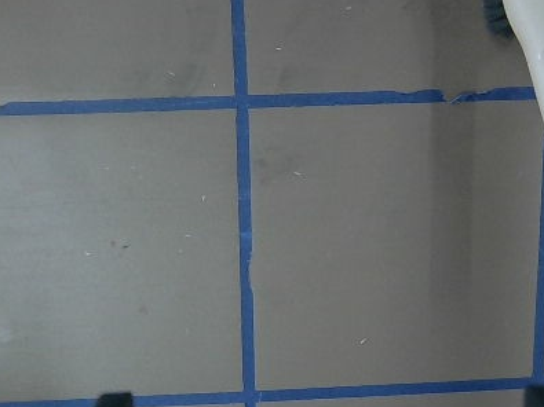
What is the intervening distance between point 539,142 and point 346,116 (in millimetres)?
152

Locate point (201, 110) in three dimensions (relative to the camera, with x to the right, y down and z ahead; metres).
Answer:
(-0.053, -0.070, 0.477)

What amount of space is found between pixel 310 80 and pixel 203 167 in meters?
0.104

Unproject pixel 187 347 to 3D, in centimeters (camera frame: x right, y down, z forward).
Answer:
(-6.7, 11.5, 51.6)

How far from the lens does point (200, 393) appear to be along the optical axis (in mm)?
525

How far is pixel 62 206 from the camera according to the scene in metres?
0.489

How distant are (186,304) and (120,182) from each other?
10.9 cm

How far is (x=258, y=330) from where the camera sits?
515 millimetres

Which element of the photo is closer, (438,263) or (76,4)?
(76,4)

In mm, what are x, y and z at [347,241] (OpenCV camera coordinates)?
(59, 30, 502)

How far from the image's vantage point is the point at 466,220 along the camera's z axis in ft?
1.648

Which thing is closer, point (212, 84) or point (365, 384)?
point (212, 84)

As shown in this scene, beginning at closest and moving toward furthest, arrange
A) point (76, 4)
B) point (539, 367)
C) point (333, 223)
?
point (76, 4), point (333, 223), point (539, 367)

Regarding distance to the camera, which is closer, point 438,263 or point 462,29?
point 462,29

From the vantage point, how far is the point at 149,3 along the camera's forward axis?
46.0 centimetres

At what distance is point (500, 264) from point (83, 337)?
0.336 meters

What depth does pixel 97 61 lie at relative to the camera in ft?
1.532

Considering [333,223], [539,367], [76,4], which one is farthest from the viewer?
[539,367]

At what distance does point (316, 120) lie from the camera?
0.481 m

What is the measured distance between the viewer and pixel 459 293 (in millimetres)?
515

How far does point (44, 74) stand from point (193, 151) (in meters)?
0.122

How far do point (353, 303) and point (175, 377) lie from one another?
0.155 metres

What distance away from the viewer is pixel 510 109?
1.592 feet
